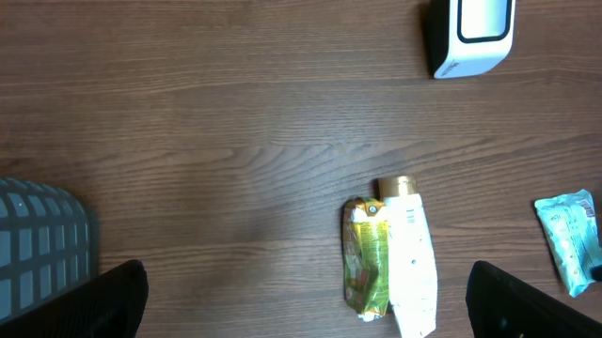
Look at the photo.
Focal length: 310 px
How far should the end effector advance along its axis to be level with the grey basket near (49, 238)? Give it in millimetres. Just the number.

152

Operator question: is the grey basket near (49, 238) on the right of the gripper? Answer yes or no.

No.

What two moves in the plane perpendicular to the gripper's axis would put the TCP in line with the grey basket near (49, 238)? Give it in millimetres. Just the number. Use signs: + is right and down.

-235, 109

